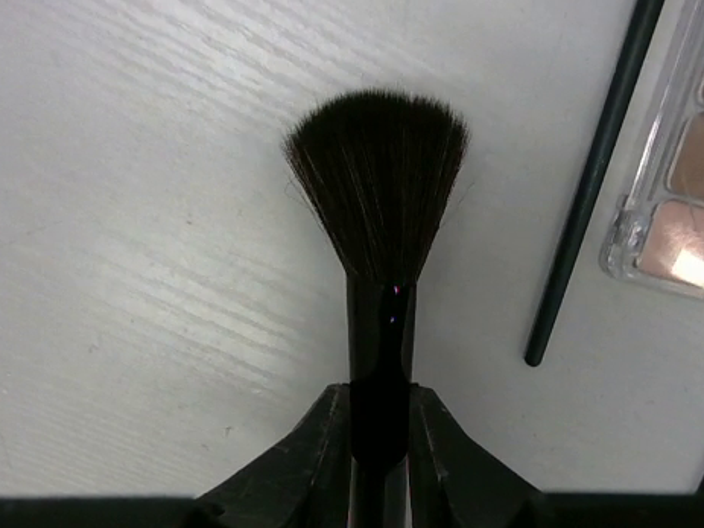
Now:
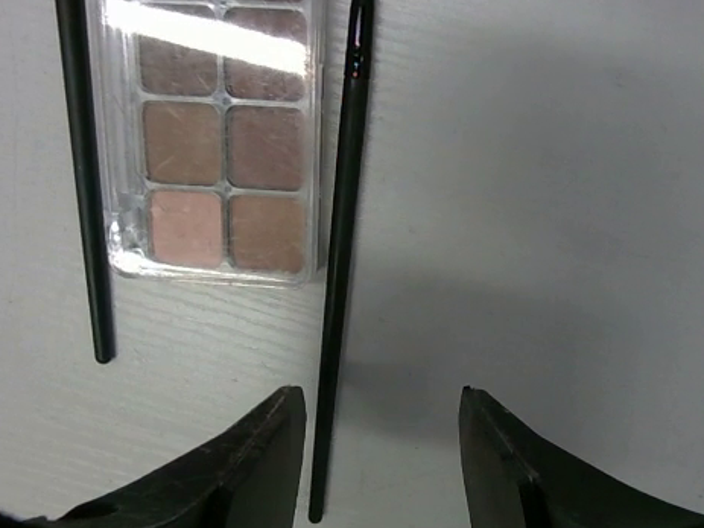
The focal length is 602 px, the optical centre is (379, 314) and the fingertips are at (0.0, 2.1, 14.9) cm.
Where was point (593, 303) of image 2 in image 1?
out of view
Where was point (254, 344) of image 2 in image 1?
[692, 368]
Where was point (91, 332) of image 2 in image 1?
[530, 330]
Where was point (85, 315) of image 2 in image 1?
[526, 311]
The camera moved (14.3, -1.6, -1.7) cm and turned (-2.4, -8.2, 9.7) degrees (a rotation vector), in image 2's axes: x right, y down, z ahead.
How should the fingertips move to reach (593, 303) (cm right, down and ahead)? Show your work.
Same point in image 1: out of view, so can't triangulate
Depth ≈ 15.7 cm
Right of the camera = (x − centre x) × depth ÷ focal length = (593 − 379) × 15.7 ÷ 602 = 5.6 cm
Down from the camera = (y − centre y) × depth ÷ focal length = (303 − 314) × 15.7 ÷ 602 = -0.3 cm
From the fingertips = (right, down, depth) − fingertips = (5.6, -0.3, 15.7) − (0.0, 2.1, 14.9) = (5.6, -2.4, 0.8) cm
If I closed now, would that point be between the fingertips? no
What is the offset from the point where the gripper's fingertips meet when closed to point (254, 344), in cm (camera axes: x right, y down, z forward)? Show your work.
Same point in image 1: (692, 368)
Lens distortion: small
Without the rotation = (692, 368) rotated by (2.4, 8.2, -9.7) degrees = (813, 280)
Disparity in x = 813 − 254 = 559 px
Pixels from centre = 813 − 379 = 434 px
Depth = (focal length × move right − pixels from centre × move ahead) ÷ disparity = (602 × 14.3 − 434 × (-1.7)) ÷ 559 = (8608.6 − (-737.8)) ÷ 559 = 9346.4 ÷ 559 = 16.7 cm
Right of the camera = (x − centre x) × depth ÷ focal length = (254 − 379) × 16.7 ÷ 602 = -3.5 cm
Down from the camera = (y − centre y) × depth ÷ focal length = (344 − 314) × 16.7 ÷ 602 = 0.8 cm
From the fingertips = (right, down, depth) − fingertips = (-3.5, 0.8, 16.7) − (0.0, 2.1, 14.9) = (-3.5, -1.3, 1.8) cm
If I closed now, would that point be between the fingertips? no
